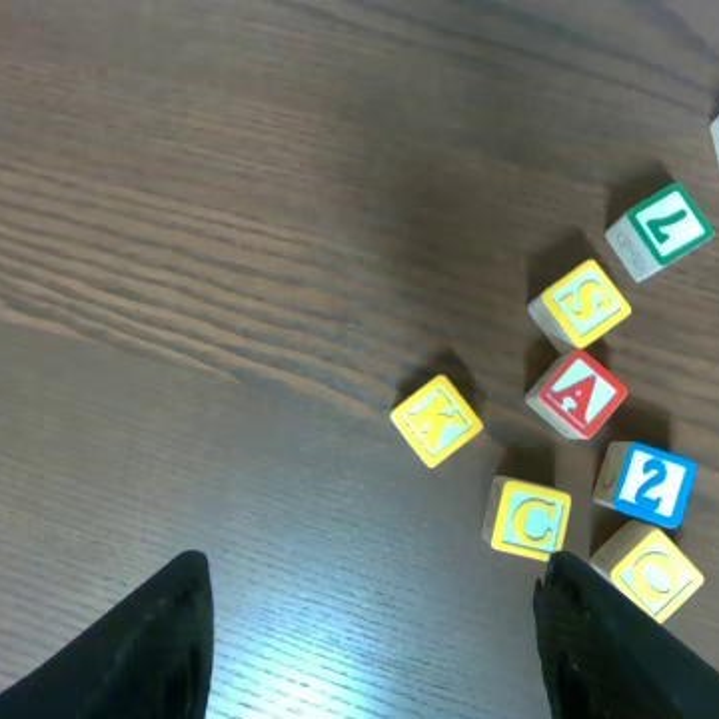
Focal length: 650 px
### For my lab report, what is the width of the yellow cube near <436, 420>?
30 mm

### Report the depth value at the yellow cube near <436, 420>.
281 mm

